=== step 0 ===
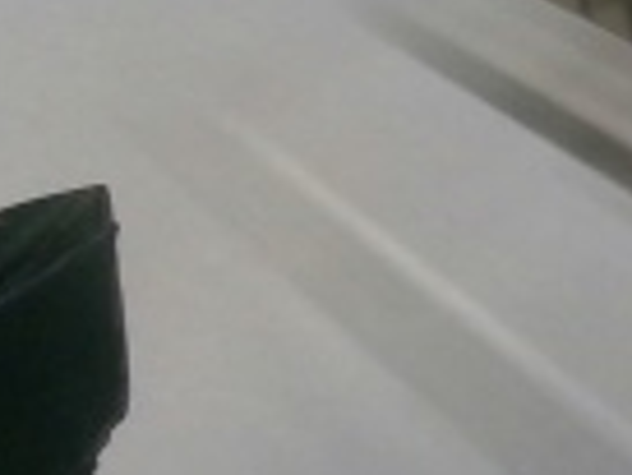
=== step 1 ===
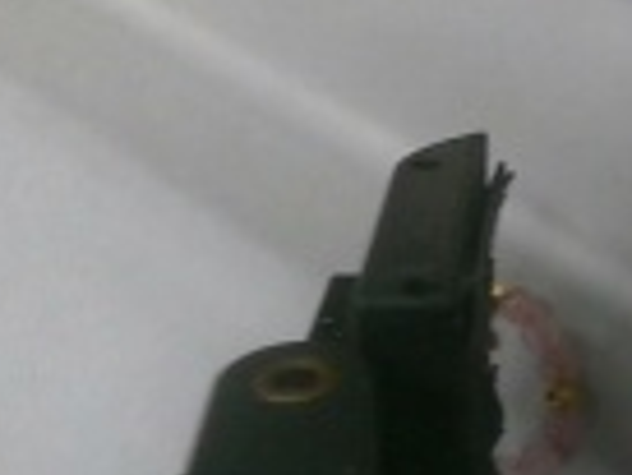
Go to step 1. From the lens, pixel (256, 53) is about 15.2 centimetres away.
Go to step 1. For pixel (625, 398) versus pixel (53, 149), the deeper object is pixel (53, 149).
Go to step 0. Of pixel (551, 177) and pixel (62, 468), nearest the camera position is pixel (62, 468).
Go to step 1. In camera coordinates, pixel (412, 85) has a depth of 14.3 centimetres.
